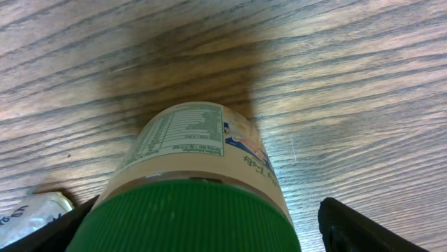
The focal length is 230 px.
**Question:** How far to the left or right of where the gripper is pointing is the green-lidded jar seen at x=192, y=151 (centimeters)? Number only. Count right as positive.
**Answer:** -0.9

